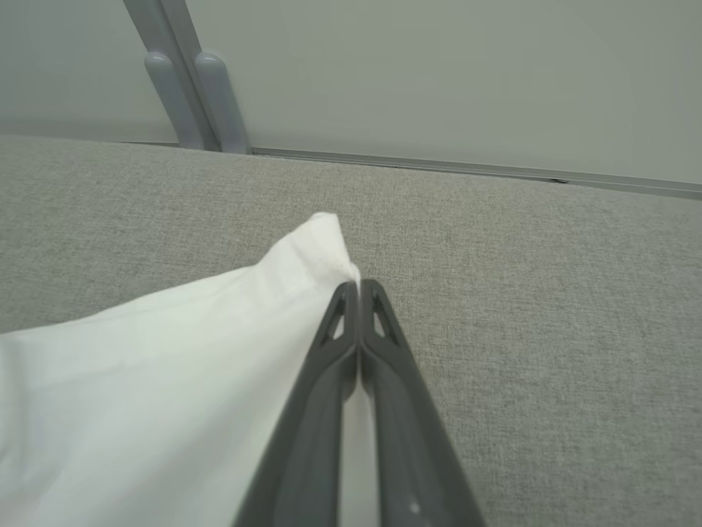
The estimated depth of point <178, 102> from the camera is 502 millimeters.
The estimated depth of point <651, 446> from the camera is 143 millimeters.
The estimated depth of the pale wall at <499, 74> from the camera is 444 millimeters.
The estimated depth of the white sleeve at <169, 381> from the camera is 137 millimeters.
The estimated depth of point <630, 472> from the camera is 138 millimeters.
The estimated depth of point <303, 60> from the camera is 448 millimeters.
